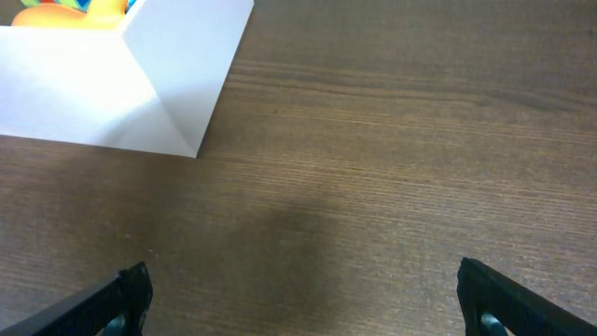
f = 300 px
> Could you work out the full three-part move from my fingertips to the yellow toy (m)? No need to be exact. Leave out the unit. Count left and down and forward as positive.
0.17, -0.08, 0.17
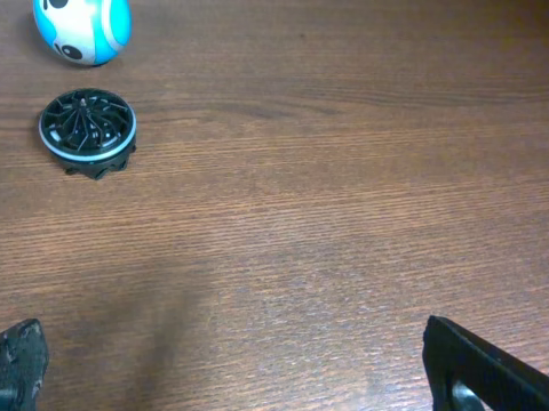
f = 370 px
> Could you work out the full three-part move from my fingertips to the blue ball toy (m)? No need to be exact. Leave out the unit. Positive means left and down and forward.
0.09, -0.08, 0.18
